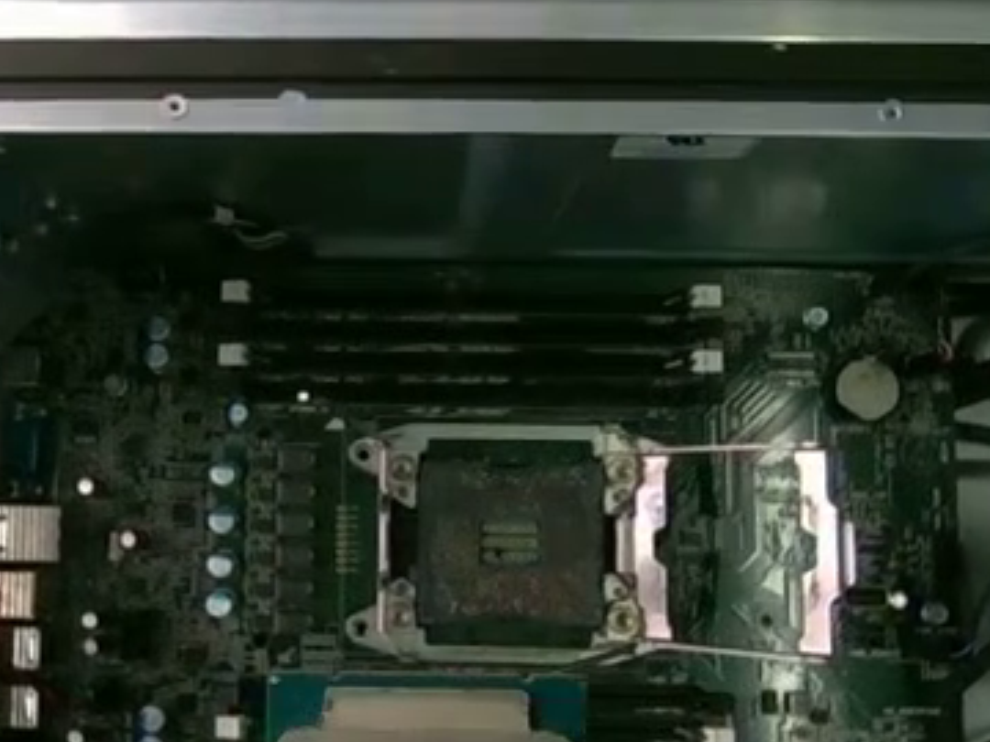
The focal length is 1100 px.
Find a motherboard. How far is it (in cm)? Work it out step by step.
Pixel: (644, 498)
Edge pixels: (48, 652), (955, 652)
Apparent size = 955 - 48 = 907 px
Actual size ≈ 28.6 cm
Distance from the camera = focal length × actual size / apparent size = 1100 × 28.6 / 907 = 34.7 cm
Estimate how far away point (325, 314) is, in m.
0.355
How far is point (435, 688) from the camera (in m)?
0.160
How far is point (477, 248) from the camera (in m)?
0.347
